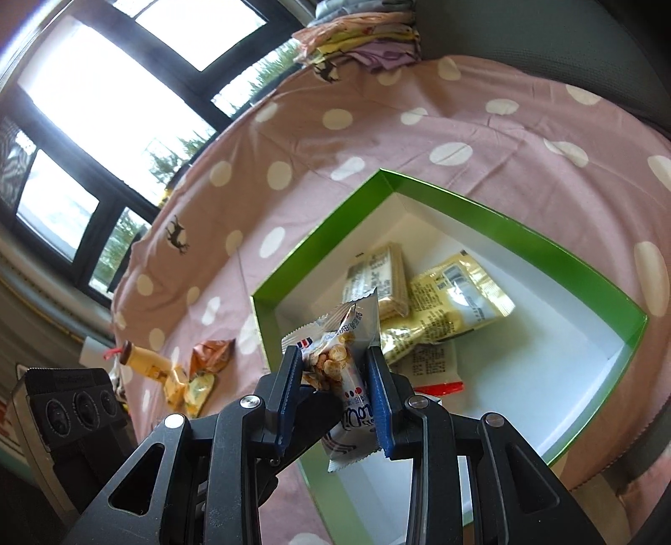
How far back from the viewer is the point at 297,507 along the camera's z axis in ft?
0.590

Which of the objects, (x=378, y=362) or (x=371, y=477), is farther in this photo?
(x=371, y=477)

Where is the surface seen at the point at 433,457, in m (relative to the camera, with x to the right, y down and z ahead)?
(0.026, 0.045, 0.053)

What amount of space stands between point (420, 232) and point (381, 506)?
26.6 cm

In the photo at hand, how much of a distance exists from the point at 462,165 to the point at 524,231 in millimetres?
217

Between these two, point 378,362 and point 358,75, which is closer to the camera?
point 378,362

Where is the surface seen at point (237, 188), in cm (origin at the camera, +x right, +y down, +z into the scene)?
(-23.7, -24.3, 57.2)

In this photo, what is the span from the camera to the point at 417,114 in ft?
1.364

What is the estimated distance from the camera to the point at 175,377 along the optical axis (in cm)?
43.0

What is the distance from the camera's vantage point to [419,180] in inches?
7.98

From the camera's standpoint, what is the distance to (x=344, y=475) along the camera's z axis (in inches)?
5.93

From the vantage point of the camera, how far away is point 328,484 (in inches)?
5.14

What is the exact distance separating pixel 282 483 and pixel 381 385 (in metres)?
0.213

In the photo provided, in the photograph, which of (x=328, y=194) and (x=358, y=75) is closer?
(x=328, y=194)

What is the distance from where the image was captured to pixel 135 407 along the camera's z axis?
0.558 meters

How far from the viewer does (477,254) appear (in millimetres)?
210

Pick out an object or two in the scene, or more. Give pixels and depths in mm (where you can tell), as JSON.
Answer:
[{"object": "orange packet", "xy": [211, 354], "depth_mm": 348}, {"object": "yellow bottle", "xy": [144, 362], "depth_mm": 475}, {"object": "box", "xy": [483, 205]}, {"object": "cloth", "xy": [503, 138], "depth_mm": 262}]

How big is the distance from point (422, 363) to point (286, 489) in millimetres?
187
